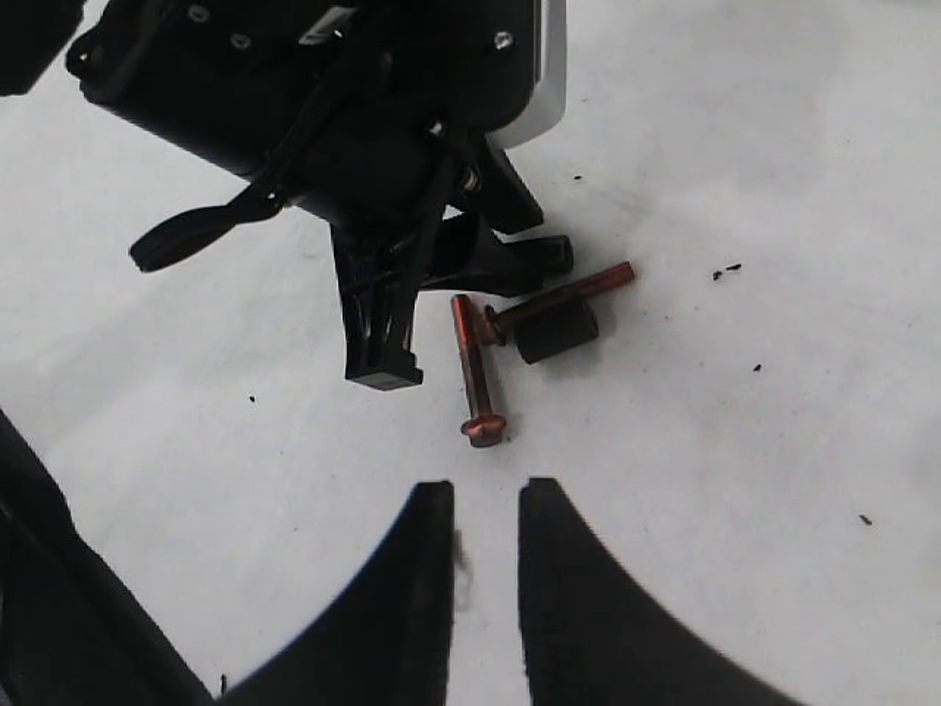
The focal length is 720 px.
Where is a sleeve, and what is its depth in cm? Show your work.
Position in the image: (559, 333)
Endpoints: (516, 346), (594, 316)
Apparent span = √((594 − 516)² + (346 − 316)²) = 84 px
True span ≈ 3.6 cm
Depth = focal length × true span ÷ apparent span = 720 × 3.6 ÷ 84 = 30.9 cm
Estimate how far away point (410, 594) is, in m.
0.084
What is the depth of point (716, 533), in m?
0.264
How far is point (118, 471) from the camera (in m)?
0.399
